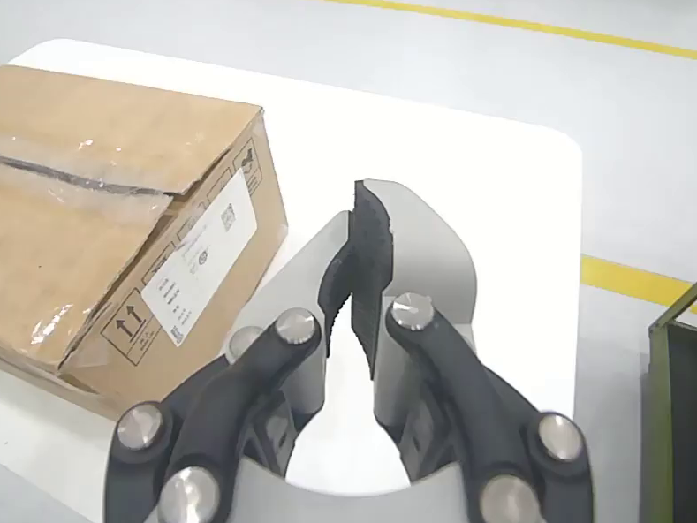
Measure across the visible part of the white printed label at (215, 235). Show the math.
True span ≈ 12.7 cm
Opposite edges: (159, 321), (247, 187)
Span in the image = √((247 - 159)² + (321 - 187)²) = 160 px
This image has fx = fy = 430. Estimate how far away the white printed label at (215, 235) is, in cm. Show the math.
Distance = focal length × true span / span in the image = 430 × 12.7 / 160 = 34.1 cm
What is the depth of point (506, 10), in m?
2.213
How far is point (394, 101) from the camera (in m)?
0.643
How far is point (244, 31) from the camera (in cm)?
208.7
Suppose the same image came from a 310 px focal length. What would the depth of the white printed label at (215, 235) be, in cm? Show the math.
Distance = focal length × true span / span in the image = 310 × 12.7 / 160 = 24.6 cm
